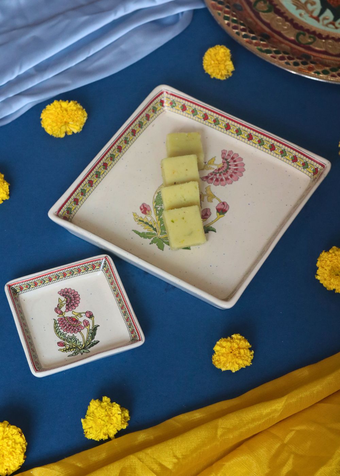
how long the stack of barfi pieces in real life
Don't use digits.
Twelve centimetres
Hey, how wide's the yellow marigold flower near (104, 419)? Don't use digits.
Four centimetres
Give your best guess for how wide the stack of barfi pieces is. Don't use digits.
Four centimetres
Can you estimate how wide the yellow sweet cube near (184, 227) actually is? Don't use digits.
Four centimetres
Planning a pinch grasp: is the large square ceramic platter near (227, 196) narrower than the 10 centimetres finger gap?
Nope
